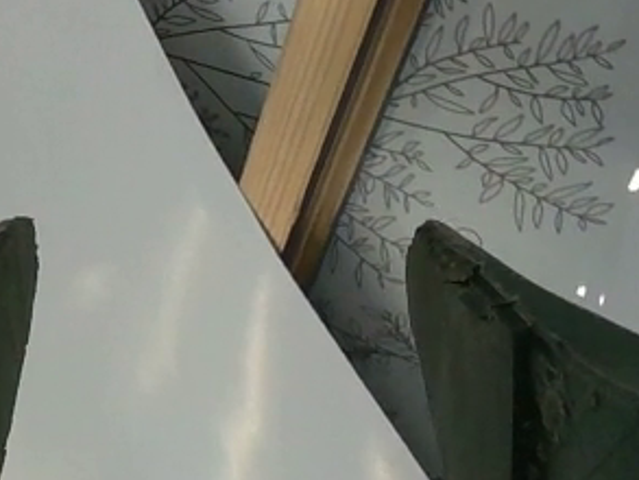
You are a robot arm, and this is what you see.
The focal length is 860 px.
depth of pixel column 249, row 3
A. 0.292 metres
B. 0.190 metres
B.
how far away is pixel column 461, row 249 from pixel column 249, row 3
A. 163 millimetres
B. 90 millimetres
B.
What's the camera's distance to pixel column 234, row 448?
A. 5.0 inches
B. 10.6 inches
B.
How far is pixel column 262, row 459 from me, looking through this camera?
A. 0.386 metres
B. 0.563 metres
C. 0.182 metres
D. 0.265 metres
D.
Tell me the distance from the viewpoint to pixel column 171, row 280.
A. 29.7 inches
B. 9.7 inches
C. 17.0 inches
B.
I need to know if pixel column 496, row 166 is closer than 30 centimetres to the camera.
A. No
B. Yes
B.
